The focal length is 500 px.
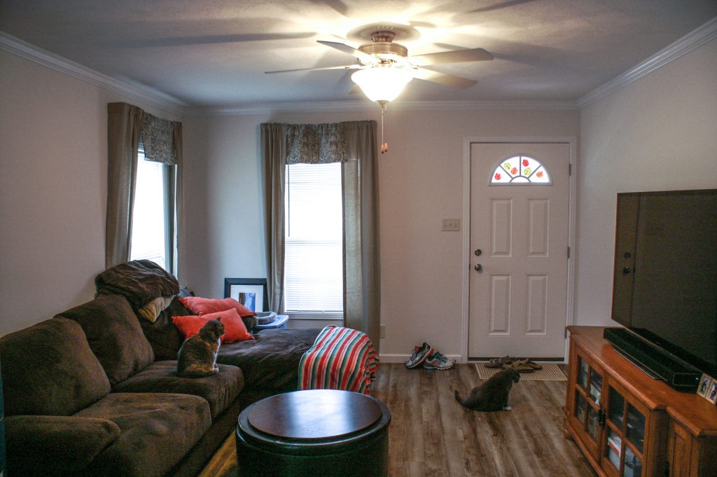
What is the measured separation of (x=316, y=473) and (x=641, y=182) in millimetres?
2792

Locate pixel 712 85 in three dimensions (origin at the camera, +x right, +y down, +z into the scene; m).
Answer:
(1.88, -0.81, 2.65)

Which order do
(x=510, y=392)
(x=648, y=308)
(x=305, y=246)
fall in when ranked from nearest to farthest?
(x=648, y=308)
(x=510, y=392)
(x=305, y=246)

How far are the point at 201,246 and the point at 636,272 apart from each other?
3.73m

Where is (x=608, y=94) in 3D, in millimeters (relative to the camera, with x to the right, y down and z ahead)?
(1946, -1119, 3895)

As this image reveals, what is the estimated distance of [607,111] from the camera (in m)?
3.93

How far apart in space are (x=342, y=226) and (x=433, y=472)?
2.45 meters

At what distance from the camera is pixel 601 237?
404cm

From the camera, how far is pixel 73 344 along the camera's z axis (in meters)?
2.64

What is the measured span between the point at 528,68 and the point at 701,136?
3.77 ft

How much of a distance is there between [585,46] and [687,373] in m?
1.85

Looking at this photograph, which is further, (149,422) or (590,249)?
(590,249)

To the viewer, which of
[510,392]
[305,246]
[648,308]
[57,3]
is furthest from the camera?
[305,246]

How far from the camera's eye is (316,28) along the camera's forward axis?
2596 mm

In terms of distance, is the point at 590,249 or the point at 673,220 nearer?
the point at 673,220

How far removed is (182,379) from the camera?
9.76ft

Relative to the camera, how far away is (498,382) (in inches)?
141

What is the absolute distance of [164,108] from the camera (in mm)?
4418

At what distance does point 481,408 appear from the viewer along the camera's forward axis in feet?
11.8

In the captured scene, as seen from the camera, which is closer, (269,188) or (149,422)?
(149,422)

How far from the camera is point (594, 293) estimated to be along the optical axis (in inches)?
164

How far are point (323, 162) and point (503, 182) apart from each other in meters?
1.67

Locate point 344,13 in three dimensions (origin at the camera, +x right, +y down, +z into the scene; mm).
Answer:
(-69, -1075, 2389)
